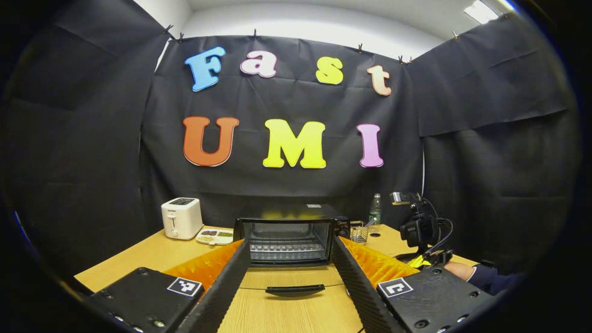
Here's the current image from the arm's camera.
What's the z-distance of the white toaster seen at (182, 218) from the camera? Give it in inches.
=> Around 22.8 inches.
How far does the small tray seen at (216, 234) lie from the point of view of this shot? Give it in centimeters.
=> The small tray seen at (216, 234) sits about 69.6 centimeters away.
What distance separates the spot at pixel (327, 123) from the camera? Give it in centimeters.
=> Looks like 104.2 centimeters.
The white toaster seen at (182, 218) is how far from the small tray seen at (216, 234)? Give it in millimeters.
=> 180 millimeters or so.
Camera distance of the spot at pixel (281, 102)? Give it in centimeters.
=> It's about 99.3 centimeters away.
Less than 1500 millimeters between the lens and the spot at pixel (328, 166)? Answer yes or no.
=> yes
